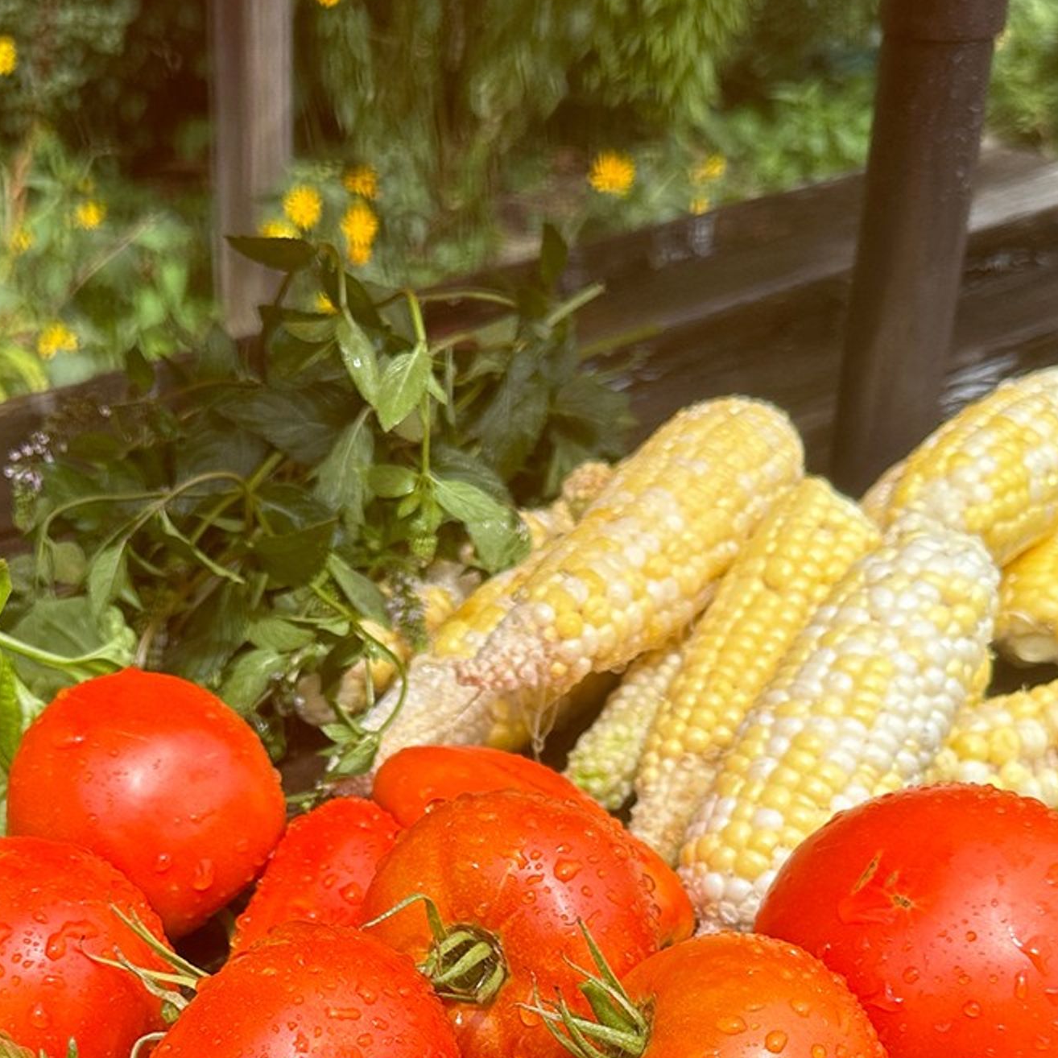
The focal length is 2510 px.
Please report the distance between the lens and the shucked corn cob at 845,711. About 611 mm
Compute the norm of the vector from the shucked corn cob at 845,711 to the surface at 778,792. About 28 mm
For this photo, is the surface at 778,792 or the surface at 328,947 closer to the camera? The surface at 328,947
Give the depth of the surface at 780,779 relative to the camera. About 604 mm
